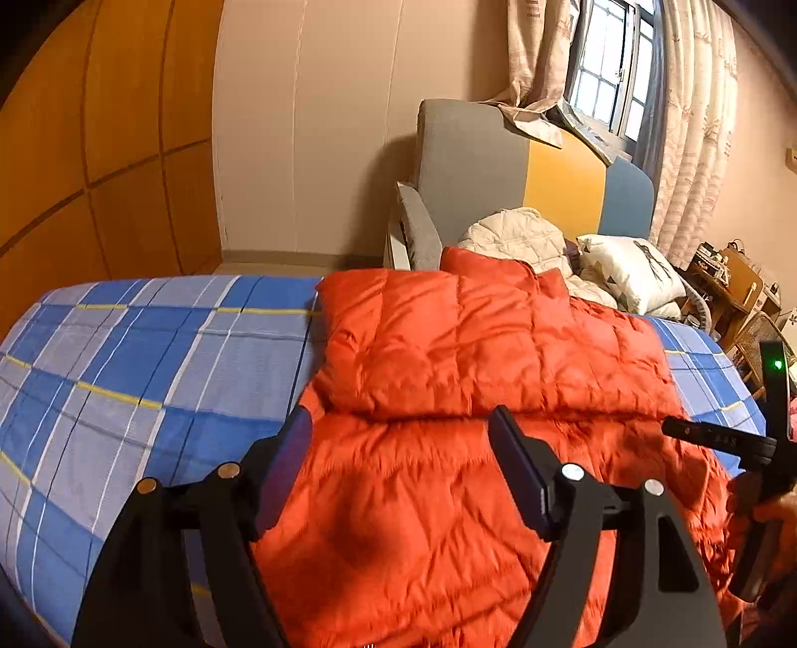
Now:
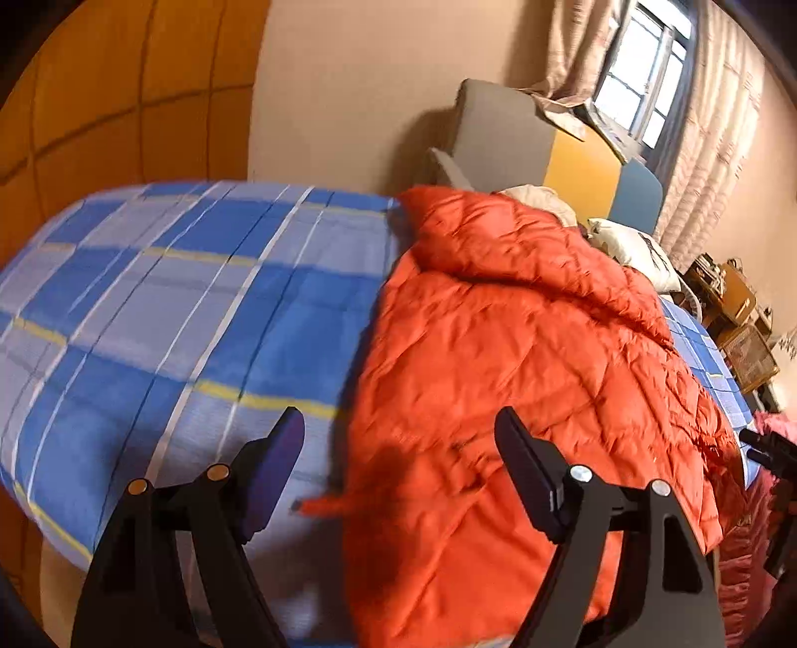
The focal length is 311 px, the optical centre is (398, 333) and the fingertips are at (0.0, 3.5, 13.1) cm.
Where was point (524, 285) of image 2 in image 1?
[460, 418]
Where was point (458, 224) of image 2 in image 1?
[373, 335]
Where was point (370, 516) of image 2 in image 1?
out of view
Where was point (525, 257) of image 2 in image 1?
[459, 383]
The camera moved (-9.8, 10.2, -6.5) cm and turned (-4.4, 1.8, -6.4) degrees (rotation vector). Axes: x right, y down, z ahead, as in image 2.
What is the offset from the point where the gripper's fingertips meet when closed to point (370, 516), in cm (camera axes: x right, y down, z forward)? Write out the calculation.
In image 1: out of view, so can't triangulate
Depth by eye ≈ 13.9 cm
Right of the camera ≈ -1.4 cm
Down from the camera ≈ 9.4 cm
Offset = (right, down, depth) - fingertips = (-1.4, 9.4, 13.9) - (0.0, 3.5, 13.1) = (-1.4, 5.9, 0.8) cm
Between the fingers? no
